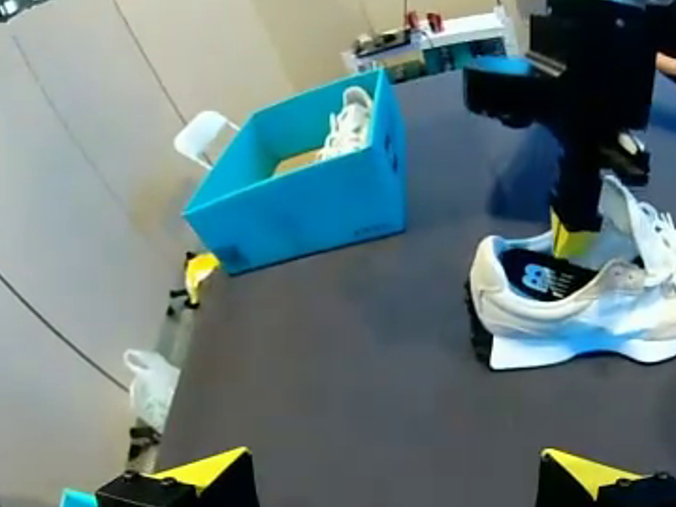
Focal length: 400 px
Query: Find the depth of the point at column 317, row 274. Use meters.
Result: I'd say 0.559 m.
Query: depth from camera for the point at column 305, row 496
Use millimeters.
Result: The point at column 305, row 496 sits about 329 mm away.
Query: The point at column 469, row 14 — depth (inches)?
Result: Roughly 78.3 in from the viewpoint.
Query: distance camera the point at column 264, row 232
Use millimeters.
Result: 577 mm, roughly.
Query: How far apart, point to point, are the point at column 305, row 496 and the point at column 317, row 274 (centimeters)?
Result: About 30.5 cm apart.
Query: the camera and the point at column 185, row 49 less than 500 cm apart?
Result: yes
